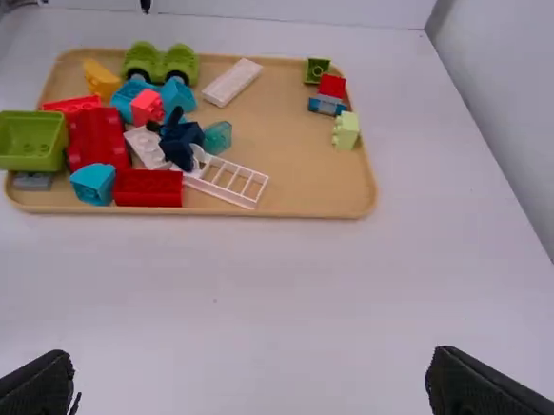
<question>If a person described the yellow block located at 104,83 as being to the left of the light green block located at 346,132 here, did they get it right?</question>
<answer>Yes</answer>
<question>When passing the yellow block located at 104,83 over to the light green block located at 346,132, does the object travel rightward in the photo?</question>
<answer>Yes</answer>
